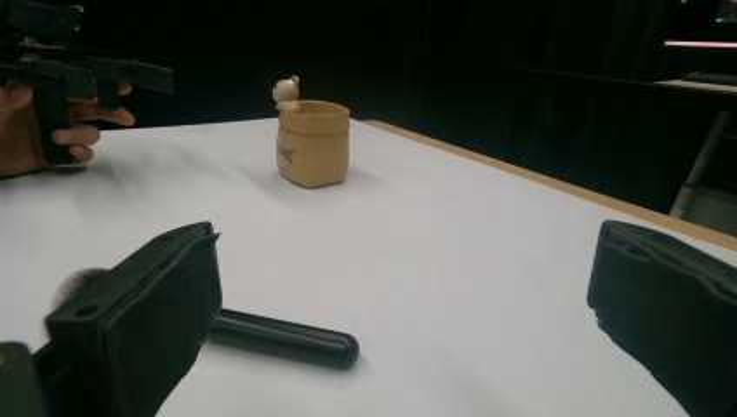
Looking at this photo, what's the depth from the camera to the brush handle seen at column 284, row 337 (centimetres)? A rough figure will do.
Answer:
18 cm
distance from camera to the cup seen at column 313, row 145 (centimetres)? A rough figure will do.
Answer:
38 cm
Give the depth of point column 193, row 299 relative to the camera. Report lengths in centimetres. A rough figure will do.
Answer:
8 cm
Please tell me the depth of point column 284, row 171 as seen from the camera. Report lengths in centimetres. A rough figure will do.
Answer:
41 cm
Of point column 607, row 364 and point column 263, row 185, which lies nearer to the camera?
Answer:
Point column 607, row 364
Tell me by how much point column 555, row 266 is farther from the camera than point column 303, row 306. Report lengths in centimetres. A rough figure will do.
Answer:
6 cm
